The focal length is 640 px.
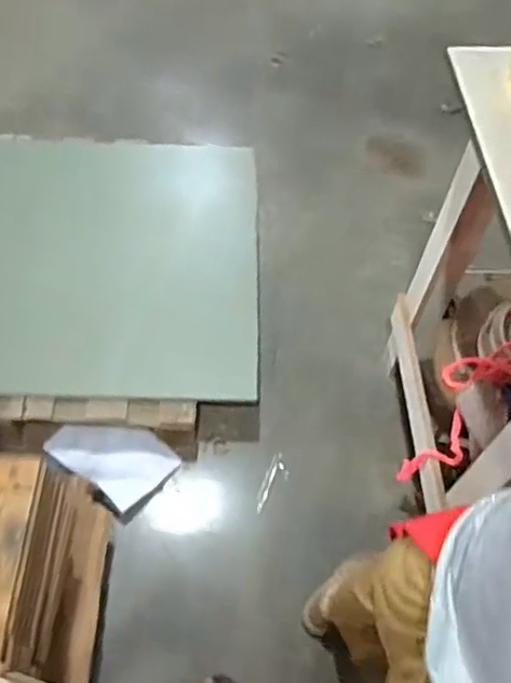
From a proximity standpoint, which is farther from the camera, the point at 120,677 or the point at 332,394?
the point at 332,394

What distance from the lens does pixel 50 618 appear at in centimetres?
105.3

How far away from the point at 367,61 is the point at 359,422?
1.281 m

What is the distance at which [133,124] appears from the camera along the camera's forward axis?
8.382 ft

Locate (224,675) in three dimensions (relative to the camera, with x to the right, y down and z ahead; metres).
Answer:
(-0.067, 0.719, 1.324)

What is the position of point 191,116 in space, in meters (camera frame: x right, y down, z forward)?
(-0.244, -0.849, 2.513)

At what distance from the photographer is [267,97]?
2393 mm

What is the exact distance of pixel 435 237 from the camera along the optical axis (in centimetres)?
139.2

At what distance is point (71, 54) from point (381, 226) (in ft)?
4.315

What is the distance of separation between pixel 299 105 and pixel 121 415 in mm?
1330

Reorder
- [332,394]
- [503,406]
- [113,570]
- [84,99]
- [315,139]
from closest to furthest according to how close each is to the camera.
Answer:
[503,406], [113,570], [332,394], [315,139], [84,99]

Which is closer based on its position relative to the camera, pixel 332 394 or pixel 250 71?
pixel 332 394

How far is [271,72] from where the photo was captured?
94.33 inches

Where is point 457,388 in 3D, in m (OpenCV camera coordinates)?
(0.435, 0.103, 1.393)

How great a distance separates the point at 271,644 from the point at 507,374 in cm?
76.9

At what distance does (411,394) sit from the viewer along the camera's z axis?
5.091ft

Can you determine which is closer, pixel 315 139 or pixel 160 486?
pixel 160 486

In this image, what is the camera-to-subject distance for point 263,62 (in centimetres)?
242.1

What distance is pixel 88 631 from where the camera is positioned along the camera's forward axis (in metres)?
1.287

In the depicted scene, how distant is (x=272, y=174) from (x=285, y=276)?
1.875 feet

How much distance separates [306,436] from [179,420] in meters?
0.374

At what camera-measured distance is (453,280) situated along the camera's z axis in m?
1.483

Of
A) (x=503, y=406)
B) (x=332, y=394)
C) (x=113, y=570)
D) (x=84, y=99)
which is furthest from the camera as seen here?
(x=84, y=99)
